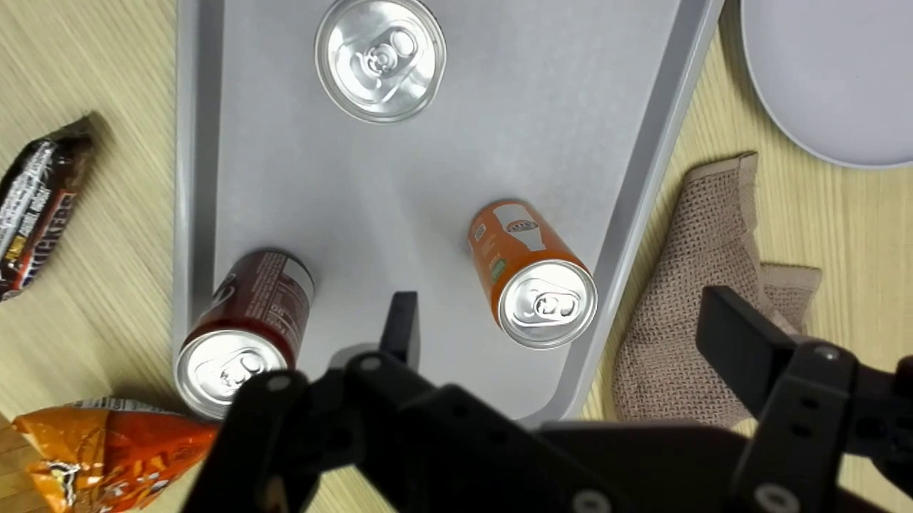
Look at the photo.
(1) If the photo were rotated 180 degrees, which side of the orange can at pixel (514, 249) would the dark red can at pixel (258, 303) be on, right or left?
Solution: right
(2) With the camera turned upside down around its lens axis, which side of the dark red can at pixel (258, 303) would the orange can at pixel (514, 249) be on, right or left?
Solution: left
